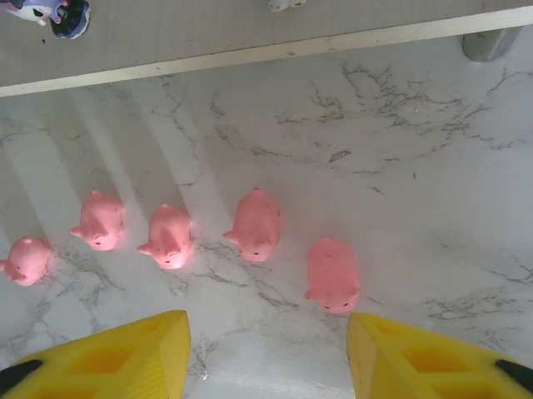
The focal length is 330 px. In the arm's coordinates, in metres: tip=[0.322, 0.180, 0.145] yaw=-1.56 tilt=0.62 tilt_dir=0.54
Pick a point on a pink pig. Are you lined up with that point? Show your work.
Pink pig: at (331, 268)
Spot straight below the gripper: (330, 278)
Gap right in the picture ≈ 0.001 m
Gap up in the picture ≈ 0.007 m
Picture right, in the arm's axes = (cos(yaw), sin(yaw)) = (cos(-1.56), sin(-1.56)) = (0.011, -1.000)
Picture up, in the arm's axes = (-sin(yaw), cos(yaw)) = (1.000, 0.011)
Move = gap right × picture right + gap up × picture up = 0.001 × (0.011, -1.000) + 0.007 × (1.000, 0.011) = (0.007, -0.001) m
New position = tip + move = (0.322, 0.180) + (0.007, -0.001) = (0.329, 0.179) m
Distance to move = √(0.007² + (-0.001)²) = 0.007 m
Lined up (within 0.02 m)? 0.007 < 0.02, so yes
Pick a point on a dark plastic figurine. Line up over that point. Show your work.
Dark plastic figurine: at (67, 16)
Spot straight below the gripper: (330, 278)
Gap right in the picture ≈ -0.148 m
Gap up in the picture ≈ 0.161 m
Picture right, in the arm's axes = (cos(yaw), sin(yaw)) = (cos(-1.56), sin(-1.56)) = (0.011, -1.000)
Picture up, in the arm's axes = (-sin(yaw), cos(yaw)) = (1.000, 0.011)
Move = gap right × picture right + gap up × picture up = -0.148 × (0.011, -1.000) + 0.161 × (1.000, 0.011) = (0.159, 0.150) m
New position = tip + move = (0.322, 0.180) + (0.159, 0.150) = (0.481, 0.330) m
Distance to move = √(0.159² + 0.150²) = 0.219 m
Lined up already (within 0.02 m)? 0.219 ≥ 0.02, so no
